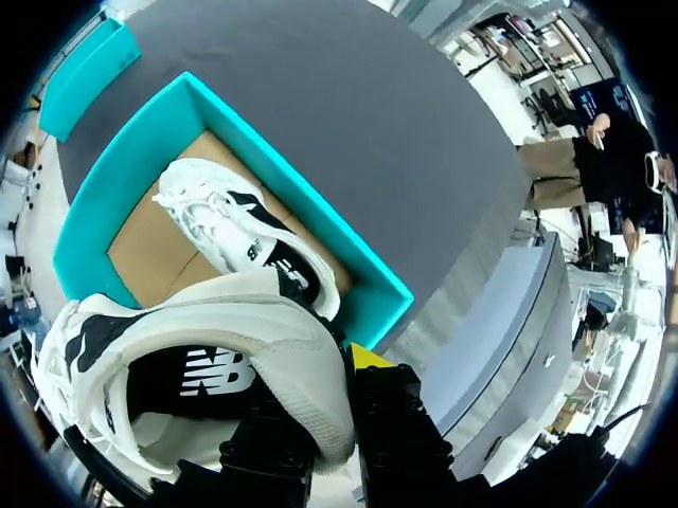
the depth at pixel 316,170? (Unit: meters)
0.325 meters.
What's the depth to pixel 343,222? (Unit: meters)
0.195 meters.
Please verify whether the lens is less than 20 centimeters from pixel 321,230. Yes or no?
No.
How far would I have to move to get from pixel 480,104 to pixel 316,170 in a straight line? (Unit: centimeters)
55.7 centimeters.
